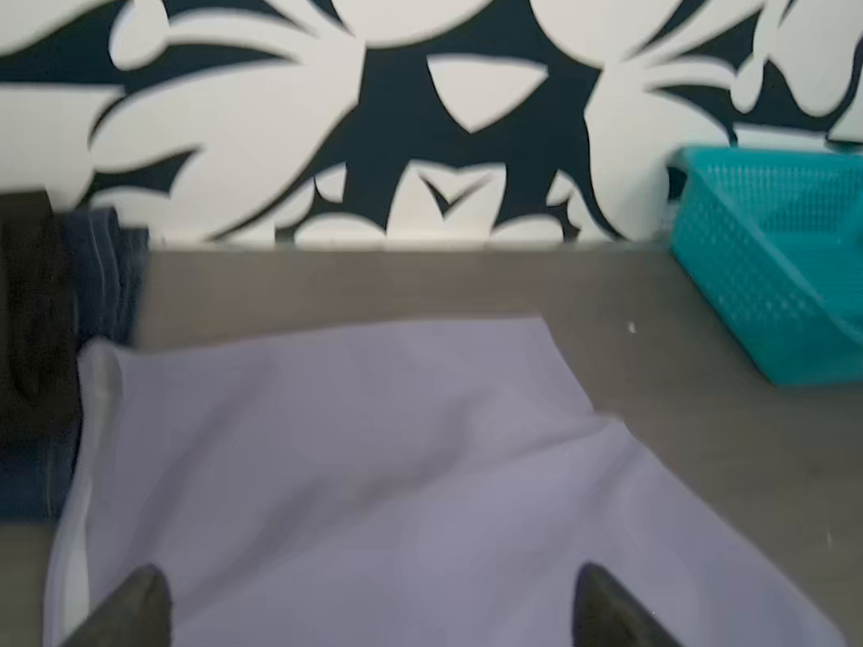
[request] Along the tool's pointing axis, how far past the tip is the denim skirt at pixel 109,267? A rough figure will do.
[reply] 32 cm.
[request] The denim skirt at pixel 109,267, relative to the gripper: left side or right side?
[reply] Going by the photo, left.
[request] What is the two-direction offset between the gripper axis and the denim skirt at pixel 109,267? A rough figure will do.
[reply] You'd move 19 cm left and 8 cm down.
